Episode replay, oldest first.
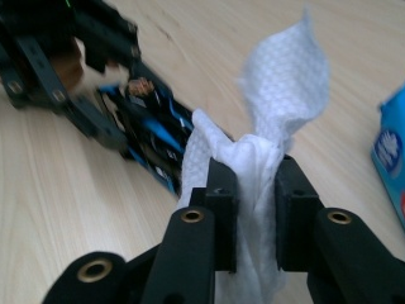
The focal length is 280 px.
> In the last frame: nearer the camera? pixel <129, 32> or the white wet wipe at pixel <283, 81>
the white wet wipe at pixel <283, 81>
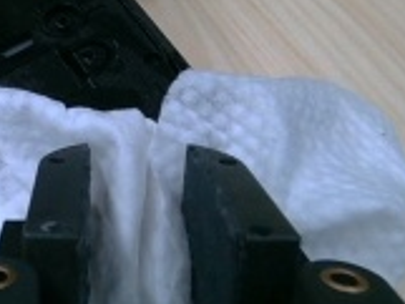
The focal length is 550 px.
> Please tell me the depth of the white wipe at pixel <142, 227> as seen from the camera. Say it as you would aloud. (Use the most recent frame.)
nine centimetres
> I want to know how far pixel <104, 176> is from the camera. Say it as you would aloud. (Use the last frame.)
nine centimetres
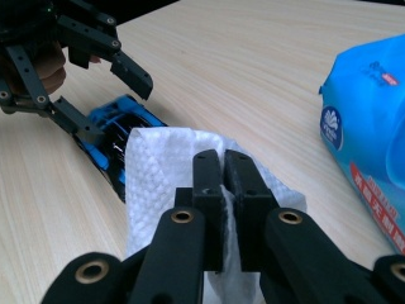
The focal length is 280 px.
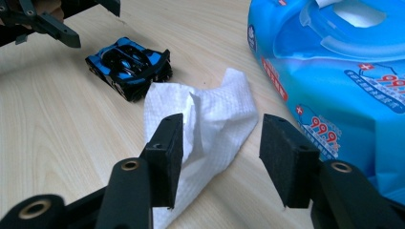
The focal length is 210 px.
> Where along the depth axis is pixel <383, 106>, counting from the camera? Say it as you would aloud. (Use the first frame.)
nineteen centimetres
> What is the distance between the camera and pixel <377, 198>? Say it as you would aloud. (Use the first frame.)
eighteen centimetres
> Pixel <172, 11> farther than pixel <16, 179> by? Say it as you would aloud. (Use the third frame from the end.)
eleven centimetres
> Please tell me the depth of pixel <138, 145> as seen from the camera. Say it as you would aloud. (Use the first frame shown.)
twenty centimetres
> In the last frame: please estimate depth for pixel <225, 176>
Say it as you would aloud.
fifteen centimetres
